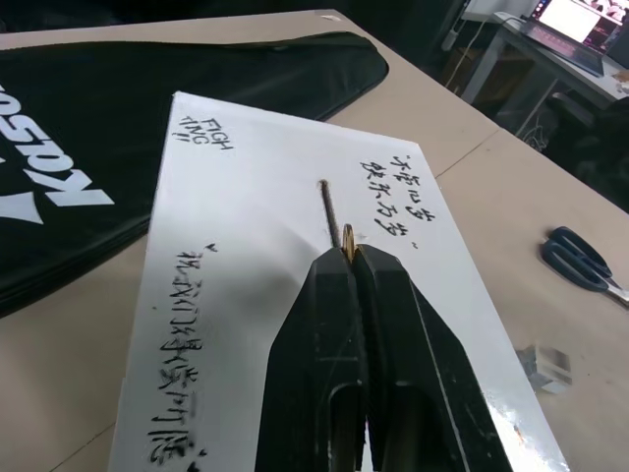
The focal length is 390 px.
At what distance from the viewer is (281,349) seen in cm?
6.8

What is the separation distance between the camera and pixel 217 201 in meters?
0.14

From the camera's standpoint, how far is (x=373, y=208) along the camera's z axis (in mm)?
171

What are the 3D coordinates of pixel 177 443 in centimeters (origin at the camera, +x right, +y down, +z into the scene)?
(-3.1, 4.7, 8.8)

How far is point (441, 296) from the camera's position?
148 millimetres

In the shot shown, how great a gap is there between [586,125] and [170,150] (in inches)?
47.95

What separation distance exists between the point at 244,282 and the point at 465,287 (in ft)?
0.29

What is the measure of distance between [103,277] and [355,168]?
7.21 inches

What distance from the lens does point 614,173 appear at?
93.1 cm

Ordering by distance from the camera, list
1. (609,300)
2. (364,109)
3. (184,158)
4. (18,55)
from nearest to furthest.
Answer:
(184,158) → (18,55) → (609,300) → (364,109)

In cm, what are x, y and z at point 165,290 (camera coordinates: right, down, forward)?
(-4.3, 1.5, 11.3)

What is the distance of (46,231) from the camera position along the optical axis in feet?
0.80

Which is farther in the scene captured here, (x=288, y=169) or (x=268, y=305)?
(x=288, y=169)

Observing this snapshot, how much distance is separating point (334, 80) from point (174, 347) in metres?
0.47

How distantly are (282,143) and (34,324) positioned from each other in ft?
0.60

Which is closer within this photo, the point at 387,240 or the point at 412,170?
the point at 387,240

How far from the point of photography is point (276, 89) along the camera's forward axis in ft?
1.46

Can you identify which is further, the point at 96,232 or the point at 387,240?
the point at 96,232

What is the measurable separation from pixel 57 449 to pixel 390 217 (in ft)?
0.65

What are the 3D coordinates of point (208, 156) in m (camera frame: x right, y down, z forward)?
(-0.043, -0.034, 0.160)

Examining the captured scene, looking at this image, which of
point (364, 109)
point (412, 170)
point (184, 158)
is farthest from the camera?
point (364, 109)

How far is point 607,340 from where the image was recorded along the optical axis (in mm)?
378

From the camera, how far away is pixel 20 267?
227 mm
